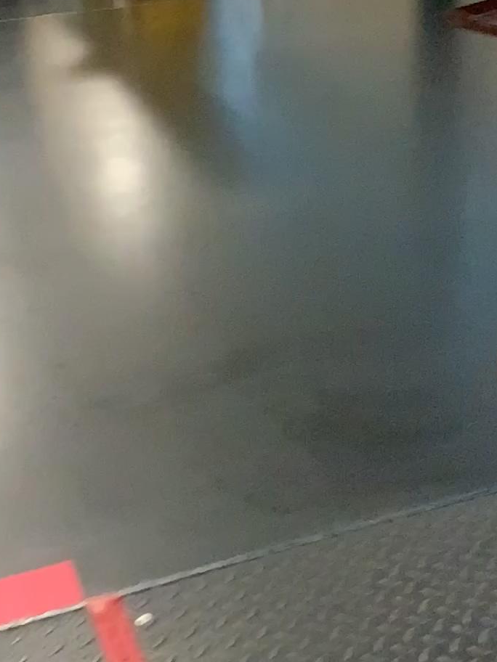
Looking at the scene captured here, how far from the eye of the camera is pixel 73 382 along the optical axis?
2.26 meters

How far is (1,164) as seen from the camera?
351cm

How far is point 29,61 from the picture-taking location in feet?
15.5

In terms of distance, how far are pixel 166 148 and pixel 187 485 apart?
1835 mm

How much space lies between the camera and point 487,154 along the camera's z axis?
3.37 metres

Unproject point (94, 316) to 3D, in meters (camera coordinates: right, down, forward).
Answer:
(-0.33, -0.03, 2.52)

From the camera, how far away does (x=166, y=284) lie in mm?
2650

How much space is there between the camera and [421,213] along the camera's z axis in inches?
117

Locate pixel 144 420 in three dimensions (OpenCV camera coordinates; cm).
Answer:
(-19, 16, 212)

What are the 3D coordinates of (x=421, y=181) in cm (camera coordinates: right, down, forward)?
(48, -42, 319)

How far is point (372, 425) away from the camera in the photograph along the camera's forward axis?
2065 mm

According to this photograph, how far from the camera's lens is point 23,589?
5.64 feet

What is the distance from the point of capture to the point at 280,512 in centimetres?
186
